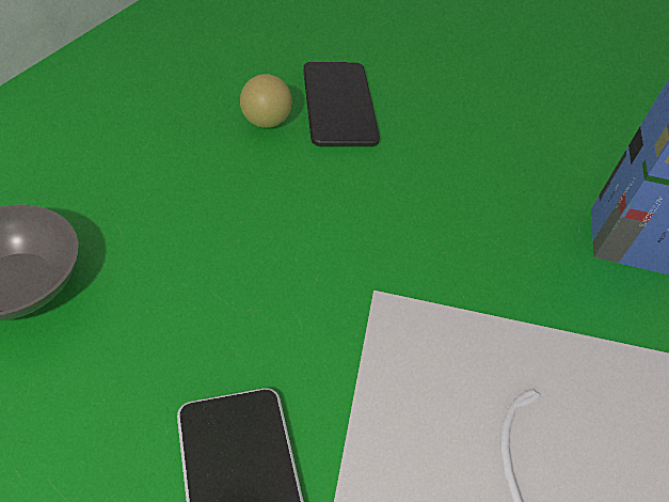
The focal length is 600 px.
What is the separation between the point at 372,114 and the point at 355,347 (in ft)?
1.010

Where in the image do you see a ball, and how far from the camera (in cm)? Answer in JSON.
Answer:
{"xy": [266, 100], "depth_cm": 63.2}

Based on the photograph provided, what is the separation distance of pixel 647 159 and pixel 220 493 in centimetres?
43.1

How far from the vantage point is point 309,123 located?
0.676 metres

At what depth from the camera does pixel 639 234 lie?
0.557m

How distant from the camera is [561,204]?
63.6 centimetres

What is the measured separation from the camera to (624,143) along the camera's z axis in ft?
2.345

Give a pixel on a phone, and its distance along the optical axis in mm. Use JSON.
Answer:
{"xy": [339, 105], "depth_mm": 701}

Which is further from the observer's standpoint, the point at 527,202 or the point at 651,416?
the point at 527,202

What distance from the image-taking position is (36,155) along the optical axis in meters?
0.610

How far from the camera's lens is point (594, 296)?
559 millimetres

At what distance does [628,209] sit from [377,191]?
0.750 ft

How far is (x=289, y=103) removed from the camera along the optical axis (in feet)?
2.135

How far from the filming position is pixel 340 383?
47.3 centimetres

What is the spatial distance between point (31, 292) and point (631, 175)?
529mm

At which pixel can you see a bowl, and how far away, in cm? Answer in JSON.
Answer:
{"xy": [0, 263], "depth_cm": 51.1}

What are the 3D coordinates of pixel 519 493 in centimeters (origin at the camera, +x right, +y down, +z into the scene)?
(12.8, 16.8, 42.4)

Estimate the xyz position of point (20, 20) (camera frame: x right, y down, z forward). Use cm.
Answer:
(-35.8, -26.3, 67.2)

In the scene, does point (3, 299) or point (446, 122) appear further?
point (446, 122)
